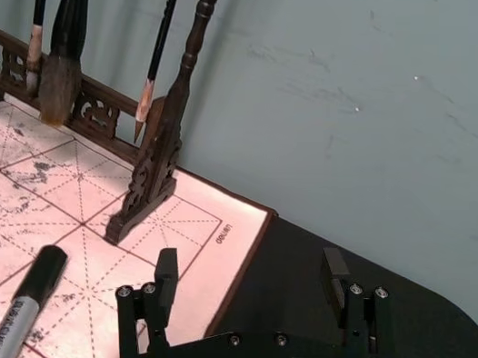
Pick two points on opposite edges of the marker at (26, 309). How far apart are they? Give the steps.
True span: about 1.7 cm
Endpoints: (12, 302), (37, 315)
Span in the image = sqrt((37 - 12)^2 + (315 - 302)^2) = 28 px
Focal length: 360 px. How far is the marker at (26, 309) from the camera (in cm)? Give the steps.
Distance = focal length * true span / span in the image = 360 * 1.7 / 28 = 21.9 cm
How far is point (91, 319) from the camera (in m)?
0.246
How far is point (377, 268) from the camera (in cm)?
39.3
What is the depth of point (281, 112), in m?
0.399
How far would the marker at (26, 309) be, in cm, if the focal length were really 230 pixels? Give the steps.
Distance = focal length * true span / span in the image = 230 * 1.7 / 28 = 14.0 cm
